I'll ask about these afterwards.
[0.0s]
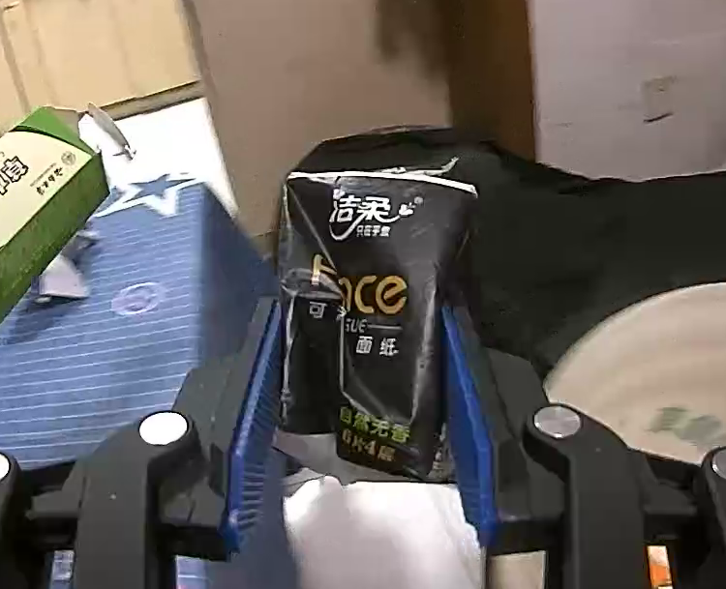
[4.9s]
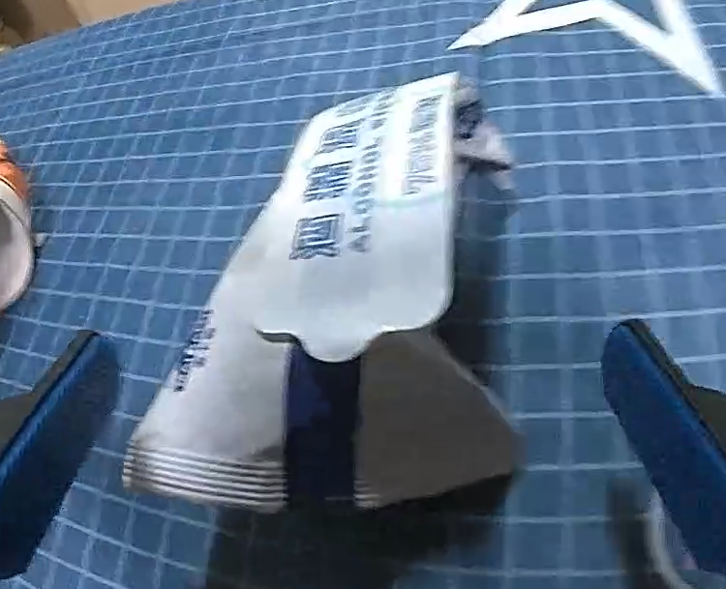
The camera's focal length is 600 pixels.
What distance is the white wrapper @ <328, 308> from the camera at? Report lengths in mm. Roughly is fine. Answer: The white wrapper @ <328, 308> sits about 115 mm away.
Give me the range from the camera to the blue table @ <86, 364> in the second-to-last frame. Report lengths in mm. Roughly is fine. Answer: About 409 mm.
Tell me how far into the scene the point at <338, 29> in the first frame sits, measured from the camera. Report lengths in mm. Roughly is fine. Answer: Estimated at 1099 mm.
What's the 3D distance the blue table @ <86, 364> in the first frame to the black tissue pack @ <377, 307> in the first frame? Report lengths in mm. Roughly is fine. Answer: About 365 mm, straight-line.
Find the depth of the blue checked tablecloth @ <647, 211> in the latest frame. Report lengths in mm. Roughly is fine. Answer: The camera is 155 mm from the blue checked tablecloth @ <647, 211> in the latest frame.
